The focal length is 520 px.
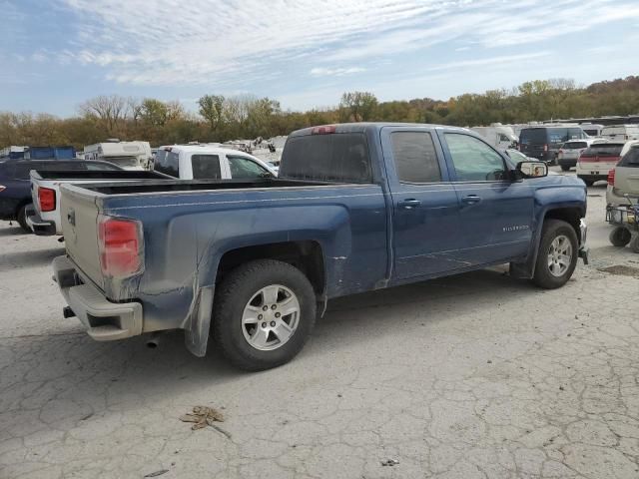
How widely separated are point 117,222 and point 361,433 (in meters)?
2.02

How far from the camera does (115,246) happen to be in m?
3.31

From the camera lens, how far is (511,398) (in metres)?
3.58

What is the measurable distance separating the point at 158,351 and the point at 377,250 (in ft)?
6.97

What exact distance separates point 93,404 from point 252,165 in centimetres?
722

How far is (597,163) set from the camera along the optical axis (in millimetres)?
17281

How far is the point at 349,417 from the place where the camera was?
3373 millimetres

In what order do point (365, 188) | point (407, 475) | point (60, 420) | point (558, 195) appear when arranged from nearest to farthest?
point (407, 475) → point (60, 420) → point (365, 188) → point (558, 195)

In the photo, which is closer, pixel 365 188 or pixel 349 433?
pixel 349 433

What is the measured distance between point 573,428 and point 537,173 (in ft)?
10.6

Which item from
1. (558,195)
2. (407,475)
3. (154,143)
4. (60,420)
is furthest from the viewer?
(154,143)

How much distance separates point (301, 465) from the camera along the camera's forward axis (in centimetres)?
289

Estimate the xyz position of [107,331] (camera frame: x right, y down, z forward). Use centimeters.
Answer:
(-140, 61, 343)

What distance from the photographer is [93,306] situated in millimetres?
3426

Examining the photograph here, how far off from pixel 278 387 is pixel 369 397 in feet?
2.26

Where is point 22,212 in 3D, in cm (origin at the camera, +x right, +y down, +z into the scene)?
(-661, -61, 1155)

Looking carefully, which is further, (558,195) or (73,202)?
(558,195)

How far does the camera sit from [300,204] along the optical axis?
13.3 feet

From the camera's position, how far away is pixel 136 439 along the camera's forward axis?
3.17 metres

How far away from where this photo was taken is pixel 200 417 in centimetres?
342

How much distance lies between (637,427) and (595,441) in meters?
0.35

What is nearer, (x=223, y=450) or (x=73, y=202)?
(x=223, y=450)

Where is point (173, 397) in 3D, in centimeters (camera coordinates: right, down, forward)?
(-105, 114, 373)
